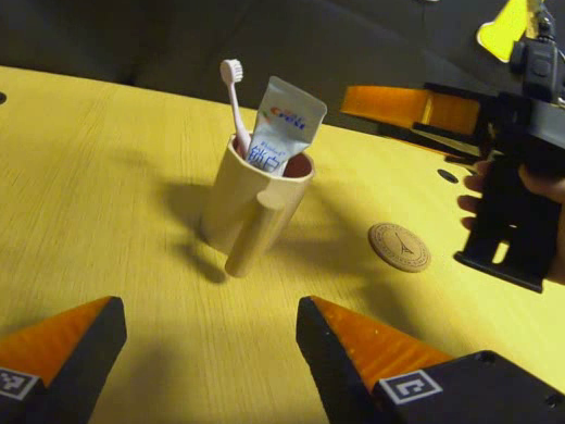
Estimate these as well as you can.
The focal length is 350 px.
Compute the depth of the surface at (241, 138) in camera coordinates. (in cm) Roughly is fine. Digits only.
28

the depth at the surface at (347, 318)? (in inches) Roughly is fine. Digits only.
5

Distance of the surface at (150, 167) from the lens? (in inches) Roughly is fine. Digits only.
14

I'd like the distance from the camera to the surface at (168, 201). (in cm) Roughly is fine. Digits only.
32

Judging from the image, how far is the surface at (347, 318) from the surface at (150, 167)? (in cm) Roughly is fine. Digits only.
29

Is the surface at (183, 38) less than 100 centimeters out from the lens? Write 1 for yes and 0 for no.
1

